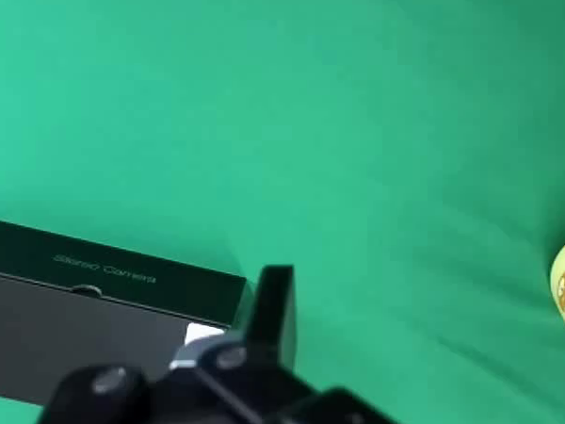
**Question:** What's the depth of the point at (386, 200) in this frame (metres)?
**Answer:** 0.518

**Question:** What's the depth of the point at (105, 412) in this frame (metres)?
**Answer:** 0.103

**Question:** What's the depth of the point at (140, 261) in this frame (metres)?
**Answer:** 0.547

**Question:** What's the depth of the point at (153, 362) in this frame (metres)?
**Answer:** 0.505

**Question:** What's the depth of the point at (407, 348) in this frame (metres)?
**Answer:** 0.566

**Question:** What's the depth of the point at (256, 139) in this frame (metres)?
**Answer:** 0.510

